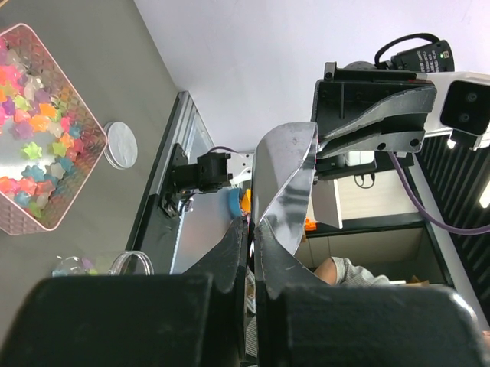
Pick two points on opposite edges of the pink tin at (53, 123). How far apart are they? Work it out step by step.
Physical size ≈ 20.6 cm
Endpoints: (53, 57), (53, 229)
Size in the image = 229 - 57 = 172 px
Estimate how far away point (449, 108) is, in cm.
27.2
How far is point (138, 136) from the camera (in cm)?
60.8
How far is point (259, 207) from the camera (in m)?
0.132
